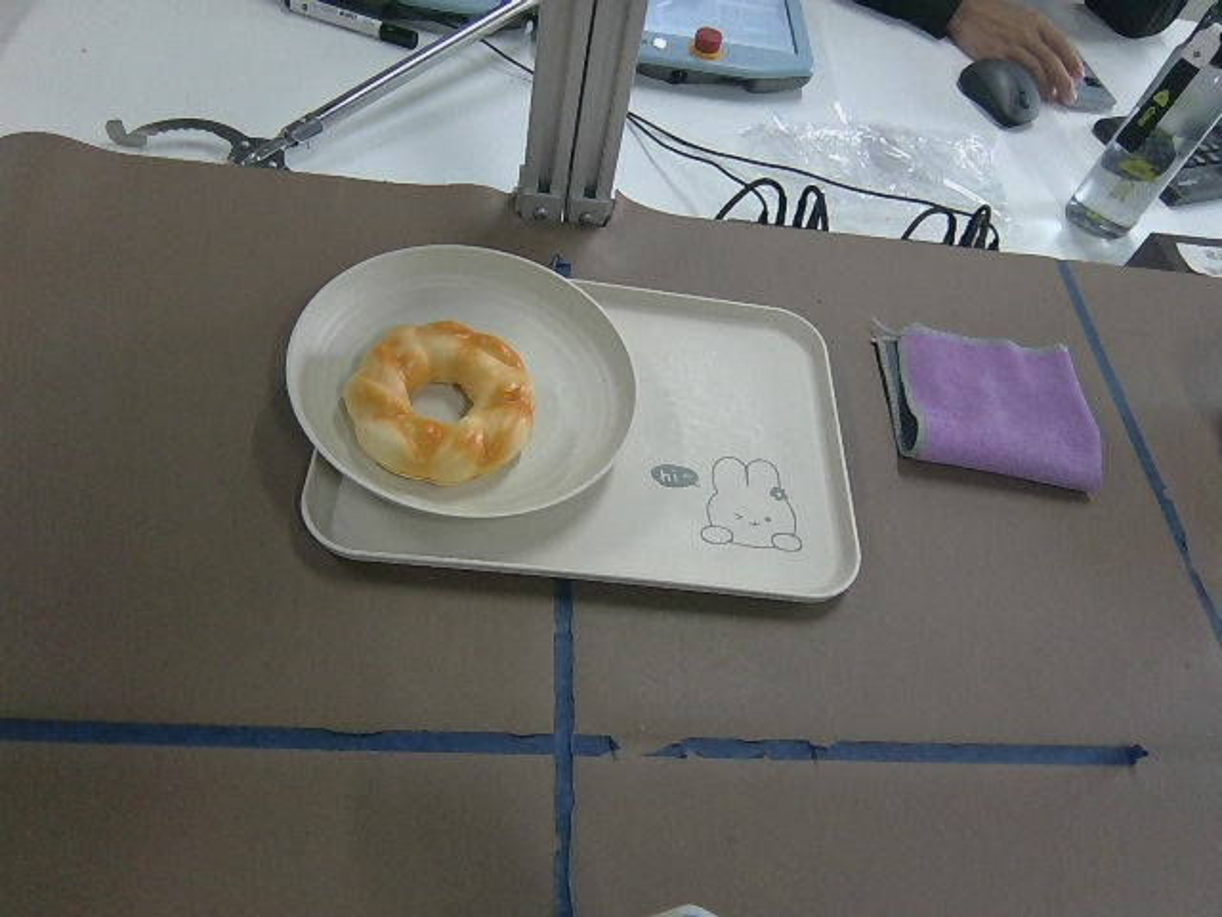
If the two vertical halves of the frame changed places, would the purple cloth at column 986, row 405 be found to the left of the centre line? yes
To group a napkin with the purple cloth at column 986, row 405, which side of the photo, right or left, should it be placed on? right
